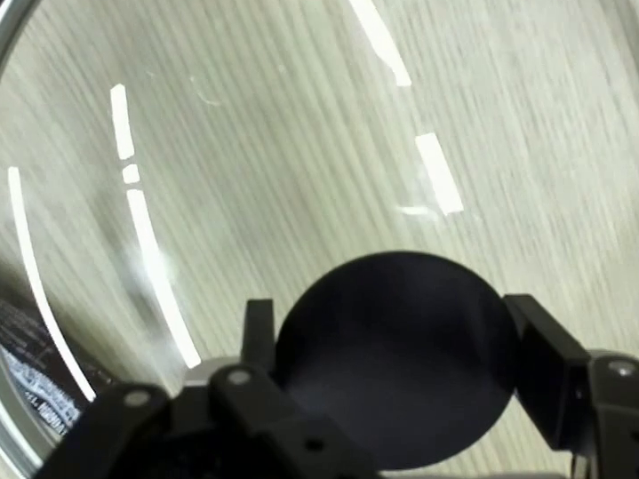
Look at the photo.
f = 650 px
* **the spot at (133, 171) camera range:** 10 in
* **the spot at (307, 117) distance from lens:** 10 in
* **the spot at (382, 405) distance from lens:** 6 in
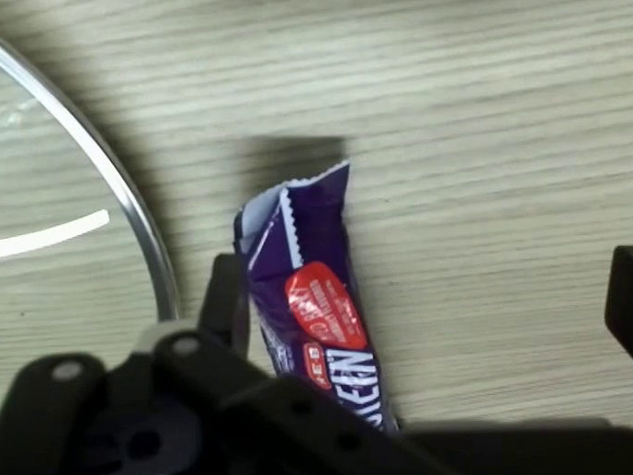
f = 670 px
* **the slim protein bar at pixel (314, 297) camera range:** 9 in
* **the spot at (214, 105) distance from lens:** 8 in
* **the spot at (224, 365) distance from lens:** 4 in
